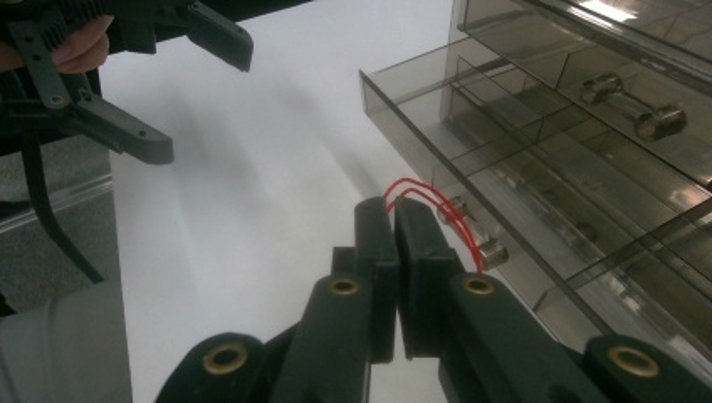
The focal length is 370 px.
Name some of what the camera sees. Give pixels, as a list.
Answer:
- smoky clear drawer cabinet (586, 126)

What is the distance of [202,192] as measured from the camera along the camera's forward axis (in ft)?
0.818

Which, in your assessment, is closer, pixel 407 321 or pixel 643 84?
pixel 407 321

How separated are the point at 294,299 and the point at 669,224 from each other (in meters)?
0.169

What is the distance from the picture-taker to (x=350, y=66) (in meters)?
0.339

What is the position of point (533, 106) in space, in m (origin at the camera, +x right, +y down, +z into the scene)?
(0.092, -0.049, 0.188)

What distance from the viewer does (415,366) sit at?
0.168 m

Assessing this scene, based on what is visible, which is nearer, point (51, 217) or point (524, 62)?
point (524, 62)

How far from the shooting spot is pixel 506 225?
134 mm

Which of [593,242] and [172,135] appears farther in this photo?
[172,135]

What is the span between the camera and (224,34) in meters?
0.210

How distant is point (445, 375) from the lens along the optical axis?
0.073m

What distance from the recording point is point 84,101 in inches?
6.35

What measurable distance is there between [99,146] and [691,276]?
1.666 metres

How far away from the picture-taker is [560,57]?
0.161 m

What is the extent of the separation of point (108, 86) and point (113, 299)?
0.678 feet

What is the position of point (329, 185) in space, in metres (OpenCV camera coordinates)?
(-0.017, -0.011, 0.245)

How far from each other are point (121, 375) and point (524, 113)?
0.291 meters
